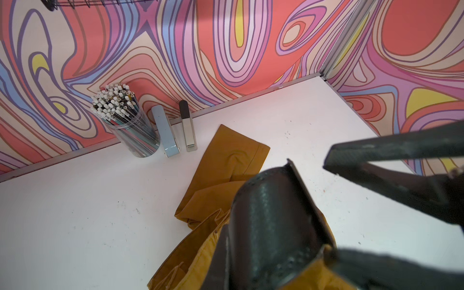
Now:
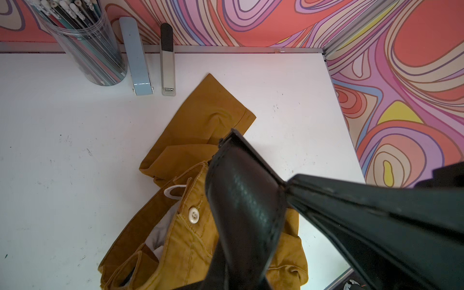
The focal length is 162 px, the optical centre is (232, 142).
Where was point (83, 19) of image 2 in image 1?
[128, 115]
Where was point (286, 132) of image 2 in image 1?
[306, 153]
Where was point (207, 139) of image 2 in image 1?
[229, 178]
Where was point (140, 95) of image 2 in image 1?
[170, 156]
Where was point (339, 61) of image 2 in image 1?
[339, 76]
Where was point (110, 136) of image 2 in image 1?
[151, 194]
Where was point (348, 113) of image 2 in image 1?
[370, 117]
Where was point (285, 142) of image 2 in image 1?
[306, 163]
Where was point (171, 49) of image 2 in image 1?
[188, 116]
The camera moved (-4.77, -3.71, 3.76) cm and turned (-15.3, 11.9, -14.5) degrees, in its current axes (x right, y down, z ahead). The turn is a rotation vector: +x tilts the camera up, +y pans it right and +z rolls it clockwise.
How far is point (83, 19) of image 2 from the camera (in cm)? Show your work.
In image 1: (128, 115)
Lens distortion: small, but non-square pixels can throw off triangulation
Estimated depth ≈ 22.8 cm
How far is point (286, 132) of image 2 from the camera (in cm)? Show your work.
In image 1: (306, 153)
Lens distortion: small
Without the rotation = (306, 153) rotated by (15.3, -11.9, 14.5) degrees = (269, 123)
Shift in x = 269 - 286 = -17 px
Pixels from centre = 269 - 232 = 37 px
Depth = (focal length * move right - pixels from centre * move ahead) / shift = (162 * (-4.77) - 37 * 3.76) / (-17) = (-772.74 - 139.12) / (-17) = -911.86 / (-17) = 53.6 cm
